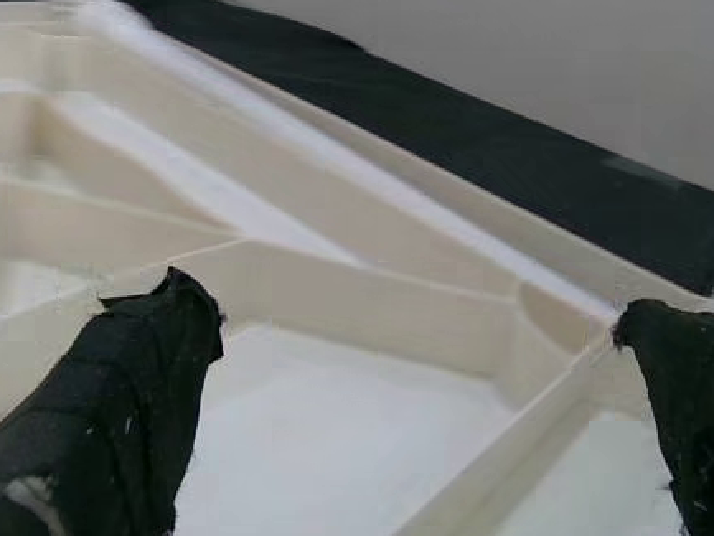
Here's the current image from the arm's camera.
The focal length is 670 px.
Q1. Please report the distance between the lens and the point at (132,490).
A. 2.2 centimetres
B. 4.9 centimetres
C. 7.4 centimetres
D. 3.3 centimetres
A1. C.

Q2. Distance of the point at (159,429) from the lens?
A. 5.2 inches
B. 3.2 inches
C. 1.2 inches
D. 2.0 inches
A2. B.

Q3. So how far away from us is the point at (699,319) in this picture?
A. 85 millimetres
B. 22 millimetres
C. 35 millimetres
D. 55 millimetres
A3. A.

